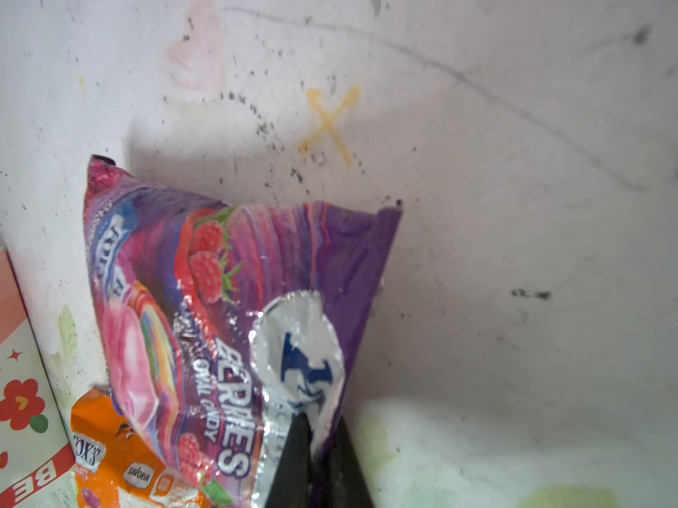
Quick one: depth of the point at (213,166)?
11.7 cm.
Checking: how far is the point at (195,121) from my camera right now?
11.7 cm.
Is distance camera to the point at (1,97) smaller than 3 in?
No.
